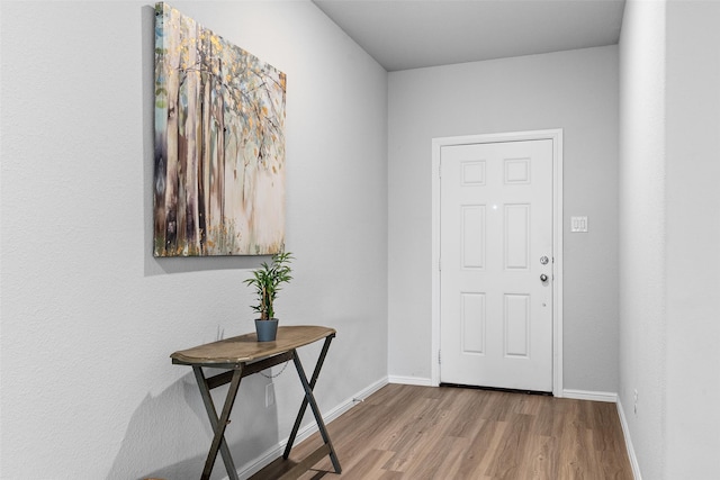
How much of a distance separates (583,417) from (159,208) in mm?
3069

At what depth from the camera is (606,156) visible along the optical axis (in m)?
4.34

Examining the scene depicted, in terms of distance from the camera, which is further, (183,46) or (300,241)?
(300,241)

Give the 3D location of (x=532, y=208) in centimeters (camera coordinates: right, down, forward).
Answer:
(132, -24, 455)

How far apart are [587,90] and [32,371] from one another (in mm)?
4030

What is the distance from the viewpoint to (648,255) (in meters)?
2.35

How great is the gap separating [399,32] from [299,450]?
9.08 feet

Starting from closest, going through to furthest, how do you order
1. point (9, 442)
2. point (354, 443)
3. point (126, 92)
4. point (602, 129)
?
point (9, 442) < point (126, 92) < point (354, 443) < point (602, 129)

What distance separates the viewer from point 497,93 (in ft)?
15.3

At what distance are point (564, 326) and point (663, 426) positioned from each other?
261cm

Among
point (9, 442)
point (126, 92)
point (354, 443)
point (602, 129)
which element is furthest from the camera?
point (602, 129)

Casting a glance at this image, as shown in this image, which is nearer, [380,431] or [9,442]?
[9,442]

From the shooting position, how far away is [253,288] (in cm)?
296

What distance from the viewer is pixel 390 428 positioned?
3.69 m

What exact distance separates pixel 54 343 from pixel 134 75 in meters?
0.98

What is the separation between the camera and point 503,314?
4637 millimetres

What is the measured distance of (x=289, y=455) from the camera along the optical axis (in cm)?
316

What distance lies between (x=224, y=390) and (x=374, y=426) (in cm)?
134

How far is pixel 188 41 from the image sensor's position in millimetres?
2393

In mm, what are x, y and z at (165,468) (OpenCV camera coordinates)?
(-757, 891, 2322)

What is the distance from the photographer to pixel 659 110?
6.65 feet

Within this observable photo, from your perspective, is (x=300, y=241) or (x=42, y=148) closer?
(x=42, y=148)

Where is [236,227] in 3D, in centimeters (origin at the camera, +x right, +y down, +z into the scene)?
(-57, -6, 274)
